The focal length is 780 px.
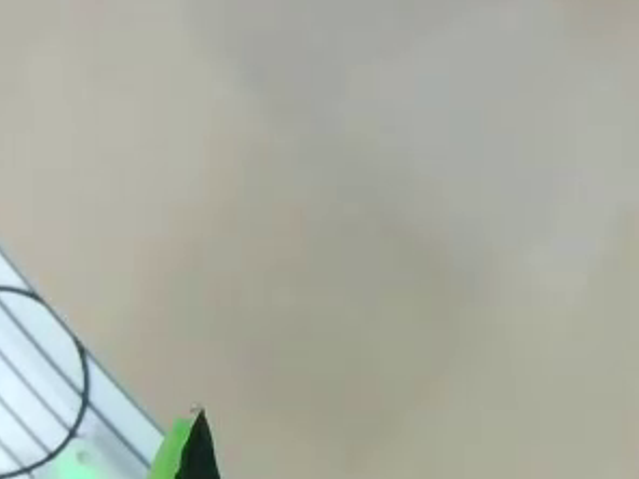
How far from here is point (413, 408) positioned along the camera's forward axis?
43.1 cm

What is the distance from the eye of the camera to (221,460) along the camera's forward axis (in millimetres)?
440

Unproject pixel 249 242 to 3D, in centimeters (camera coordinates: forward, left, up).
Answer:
(42.5, 3.8, -0.2)

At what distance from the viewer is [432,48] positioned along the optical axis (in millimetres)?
408

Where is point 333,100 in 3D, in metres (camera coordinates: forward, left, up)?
(0.414, -0.007, 0.074)

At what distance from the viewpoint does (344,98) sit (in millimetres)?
413

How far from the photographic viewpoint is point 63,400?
598 mm

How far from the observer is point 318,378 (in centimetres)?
43.2

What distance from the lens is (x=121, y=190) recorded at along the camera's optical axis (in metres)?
0.426

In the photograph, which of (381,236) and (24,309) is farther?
(24,309)

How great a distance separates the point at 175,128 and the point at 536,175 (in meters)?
0.198

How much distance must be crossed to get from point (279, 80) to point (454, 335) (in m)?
0.169

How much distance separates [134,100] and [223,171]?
64 millimetres

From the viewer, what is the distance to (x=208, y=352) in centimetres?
43.4

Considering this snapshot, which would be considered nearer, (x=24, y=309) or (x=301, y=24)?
(x=301, y=24)

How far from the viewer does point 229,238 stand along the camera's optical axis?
0.426 metres

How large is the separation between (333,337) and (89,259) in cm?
14.4

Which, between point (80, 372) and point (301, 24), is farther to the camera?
point (80, 372)

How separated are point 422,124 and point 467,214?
5.5 centimetres

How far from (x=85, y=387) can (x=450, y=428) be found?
1.005 feet

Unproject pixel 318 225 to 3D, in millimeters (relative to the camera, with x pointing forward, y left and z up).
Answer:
(422, 1, 8)
